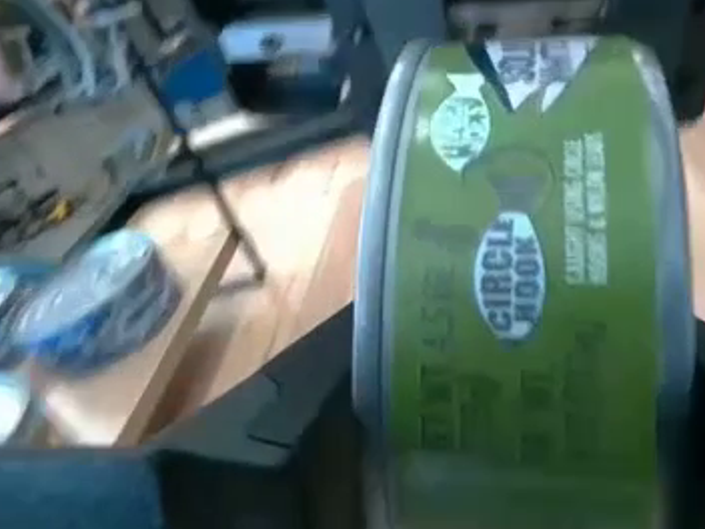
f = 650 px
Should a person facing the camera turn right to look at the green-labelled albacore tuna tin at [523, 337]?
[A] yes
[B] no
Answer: B
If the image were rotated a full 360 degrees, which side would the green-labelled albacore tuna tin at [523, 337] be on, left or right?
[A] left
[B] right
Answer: B
